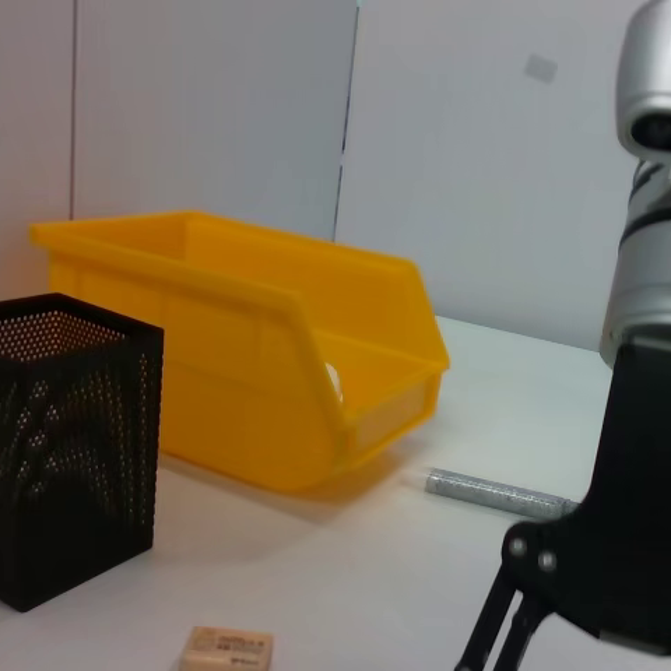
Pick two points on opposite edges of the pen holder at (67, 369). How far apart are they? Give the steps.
True size ≈ 13.2 cm
Edge pixels: (69, 298), (69, 589)
Apparent size = 589 - 298 = 291 px
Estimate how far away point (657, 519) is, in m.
0.240
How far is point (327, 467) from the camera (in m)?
0.447
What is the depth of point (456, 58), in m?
0.868
